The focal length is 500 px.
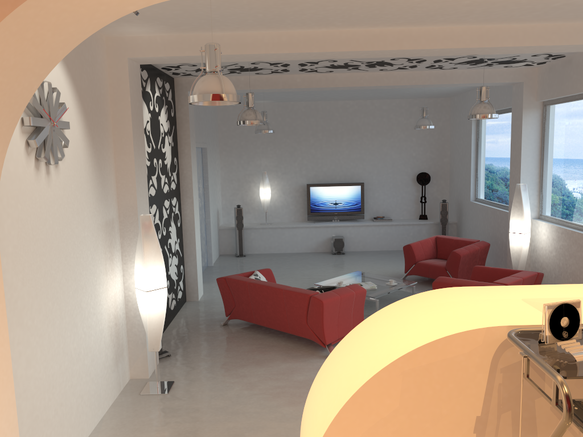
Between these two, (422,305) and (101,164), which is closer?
(422,305)

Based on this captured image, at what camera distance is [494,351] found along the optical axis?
1749 mm

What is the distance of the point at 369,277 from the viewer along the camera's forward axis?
8.14 meters

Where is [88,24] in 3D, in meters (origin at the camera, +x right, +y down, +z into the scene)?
(-0.80, -0.77, 2.00)

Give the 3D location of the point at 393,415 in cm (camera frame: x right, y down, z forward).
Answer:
(36, 70, 178)

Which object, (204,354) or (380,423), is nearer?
(380,423)

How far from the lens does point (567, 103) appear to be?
7037 mm

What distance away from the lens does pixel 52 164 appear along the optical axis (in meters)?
3.69

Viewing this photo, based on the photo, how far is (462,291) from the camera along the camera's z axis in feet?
7.11

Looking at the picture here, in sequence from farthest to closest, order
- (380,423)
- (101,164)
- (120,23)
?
(101,164)
(120,23)
(380,423)

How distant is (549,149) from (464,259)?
82.7 inches

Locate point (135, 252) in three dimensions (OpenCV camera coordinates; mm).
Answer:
(-1604, 348, 5180)

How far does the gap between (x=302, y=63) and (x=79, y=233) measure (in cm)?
380

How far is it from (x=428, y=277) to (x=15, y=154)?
7456 mm

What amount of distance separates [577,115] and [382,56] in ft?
11.0

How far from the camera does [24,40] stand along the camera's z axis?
5.90 feet

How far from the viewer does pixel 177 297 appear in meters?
7.57

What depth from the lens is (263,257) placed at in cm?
1135

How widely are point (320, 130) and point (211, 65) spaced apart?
8632 millimetres

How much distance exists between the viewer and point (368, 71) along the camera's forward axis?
296 inches

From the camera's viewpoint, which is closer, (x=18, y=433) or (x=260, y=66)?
(x=18, y=433)

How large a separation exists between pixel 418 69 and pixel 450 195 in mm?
5288

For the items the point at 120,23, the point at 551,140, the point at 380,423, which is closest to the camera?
the point at 380,423
